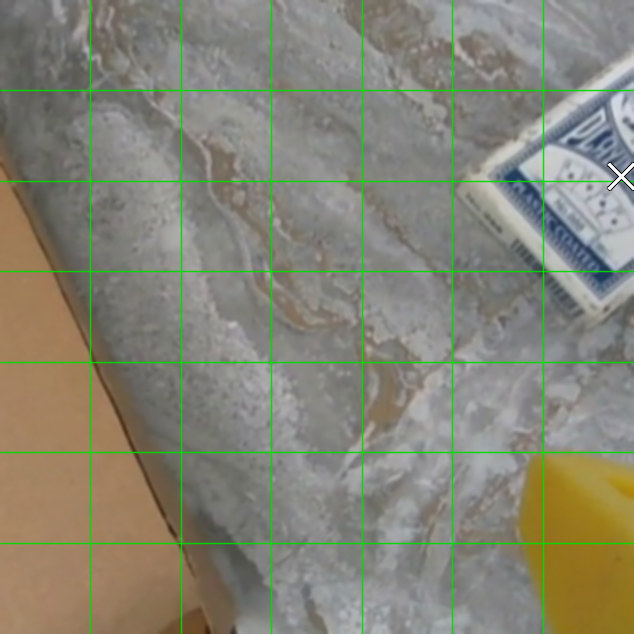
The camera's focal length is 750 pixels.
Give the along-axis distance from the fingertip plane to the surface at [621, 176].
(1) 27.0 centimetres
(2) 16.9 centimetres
2
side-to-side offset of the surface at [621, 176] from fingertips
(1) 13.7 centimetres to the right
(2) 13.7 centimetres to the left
1
